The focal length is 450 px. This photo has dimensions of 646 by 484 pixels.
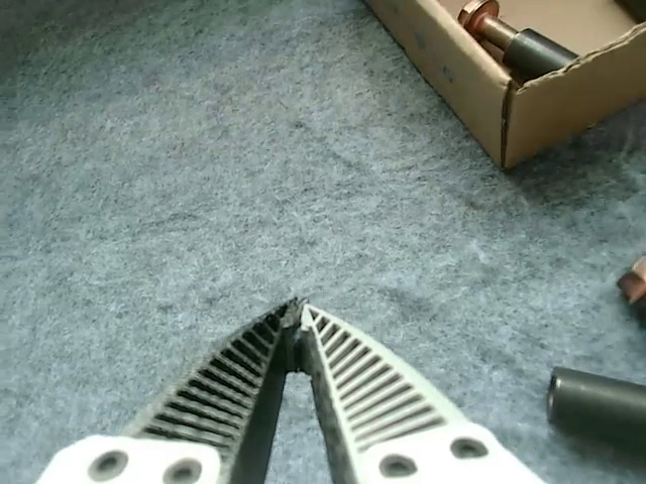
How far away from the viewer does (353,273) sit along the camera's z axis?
0.192 meters

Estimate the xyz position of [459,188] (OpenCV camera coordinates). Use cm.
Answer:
(5.8, -2.3, 19.3)

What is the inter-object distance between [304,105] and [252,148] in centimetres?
3.5

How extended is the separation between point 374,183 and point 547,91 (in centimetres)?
7.9

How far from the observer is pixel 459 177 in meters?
0.195

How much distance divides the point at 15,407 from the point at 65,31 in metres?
0.279

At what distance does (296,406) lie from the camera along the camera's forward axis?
177 mm

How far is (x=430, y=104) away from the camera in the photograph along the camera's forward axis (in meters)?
0.215

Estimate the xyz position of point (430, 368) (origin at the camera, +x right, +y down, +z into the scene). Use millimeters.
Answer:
(39, 46, 167)

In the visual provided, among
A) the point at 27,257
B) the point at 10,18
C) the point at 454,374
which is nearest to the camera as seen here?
the point at 454,374

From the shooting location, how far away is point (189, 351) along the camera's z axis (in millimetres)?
202

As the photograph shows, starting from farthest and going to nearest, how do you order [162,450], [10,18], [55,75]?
[10,18]
[55,75]
[162,450]

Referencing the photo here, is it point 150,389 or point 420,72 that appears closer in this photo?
point 150,389

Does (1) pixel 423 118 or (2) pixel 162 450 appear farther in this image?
(1) pixel 423 118

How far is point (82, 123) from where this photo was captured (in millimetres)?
295

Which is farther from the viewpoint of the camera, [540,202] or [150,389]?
[150,389]

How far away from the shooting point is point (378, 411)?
8.7cm

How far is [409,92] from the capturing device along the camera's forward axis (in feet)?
0.727

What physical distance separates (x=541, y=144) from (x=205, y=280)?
0.514 feet

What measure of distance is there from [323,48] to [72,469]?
9.27 inches

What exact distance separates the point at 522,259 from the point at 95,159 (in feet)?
0.798

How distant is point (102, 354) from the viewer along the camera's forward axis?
216 mm

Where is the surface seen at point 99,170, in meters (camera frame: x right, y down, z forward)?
(-0.132, -0.042, 0.271)
